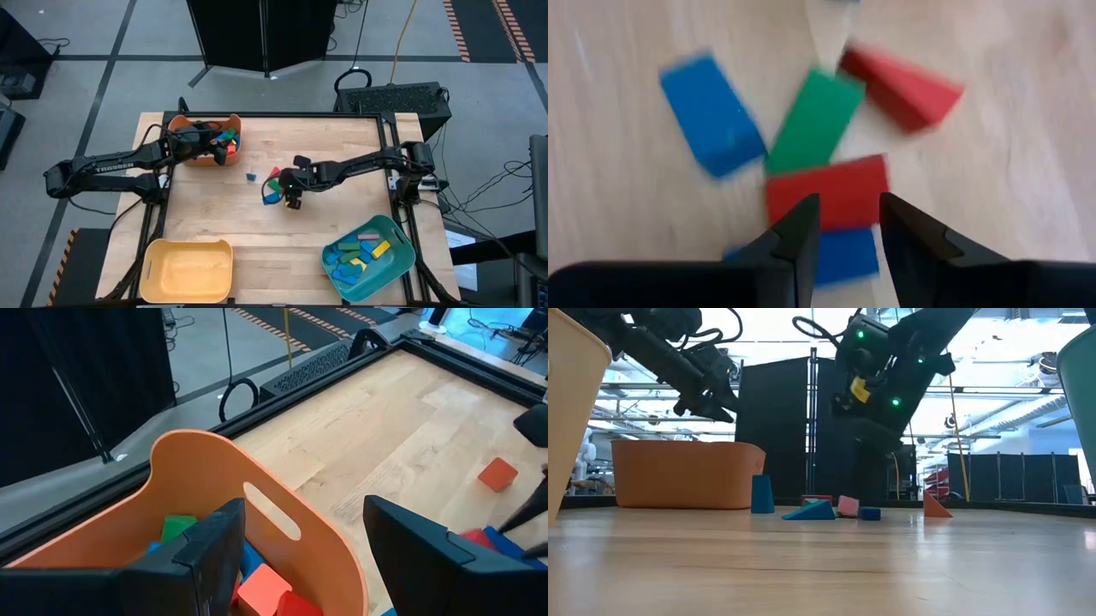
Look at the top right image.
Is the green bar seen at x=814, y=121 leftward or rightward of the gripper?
left
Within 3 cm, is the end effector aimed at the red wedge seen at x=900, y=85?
nope
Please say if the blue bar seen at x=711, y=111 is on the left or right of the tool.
left
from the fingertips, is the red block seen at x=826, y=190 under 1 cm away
nope
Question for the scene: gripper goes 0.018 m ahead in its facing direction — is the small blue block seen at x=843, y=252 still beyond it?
nope
